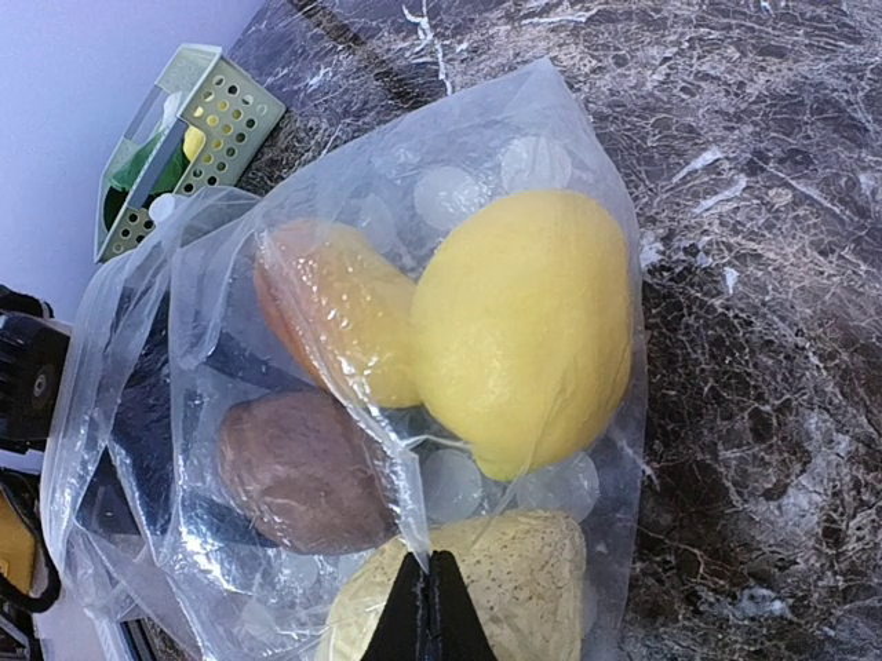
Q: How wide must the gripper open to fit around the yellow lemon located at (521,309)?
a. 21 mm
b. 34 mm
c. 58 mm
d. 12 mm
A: c. 58 mm
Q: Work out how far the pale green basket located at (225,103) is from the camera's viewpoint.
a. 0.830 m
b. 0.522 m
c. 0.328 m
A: c. 0.328 m
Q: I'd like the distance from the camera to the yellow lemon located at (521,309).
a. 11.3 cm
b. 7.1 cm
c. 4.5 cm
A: a. 11.3 cm
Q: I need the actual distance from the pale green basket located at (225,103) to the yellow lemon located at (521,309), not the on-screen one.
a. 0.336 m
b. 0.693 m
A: a. 0.336 m
